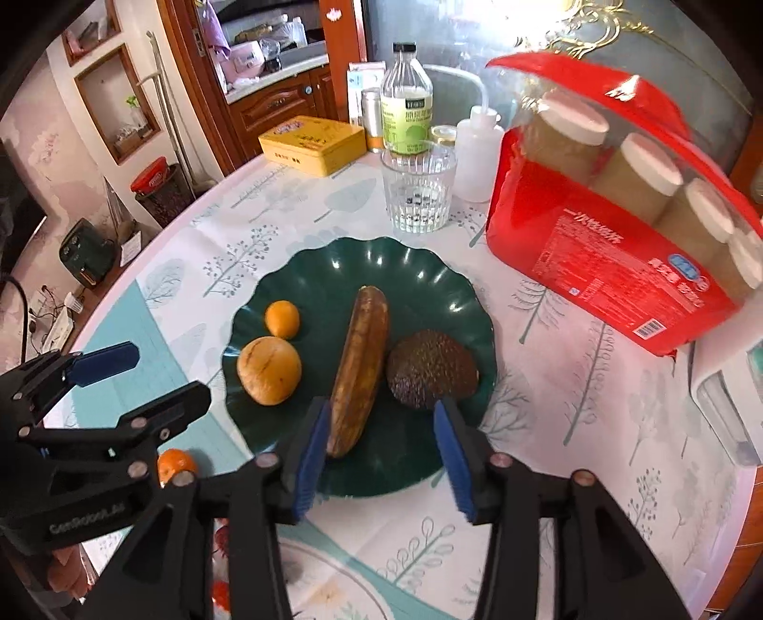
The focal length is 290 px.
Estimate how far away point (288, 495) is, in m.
0.07
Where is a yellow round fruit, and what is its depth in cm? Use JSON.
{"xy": [270, 370], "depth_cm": 20.7}
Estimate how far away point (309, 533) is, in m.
0.19
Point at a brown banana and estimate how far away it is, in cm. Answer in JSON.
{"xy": [358, 367], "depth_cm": 20.1}
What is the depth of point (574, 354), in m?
0.25
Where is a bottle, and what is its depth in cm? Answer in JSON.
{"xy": [407, 108], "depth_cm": 30.6}
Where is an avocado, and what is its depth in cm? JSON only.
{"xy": [432, 370], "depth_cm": 19.4}
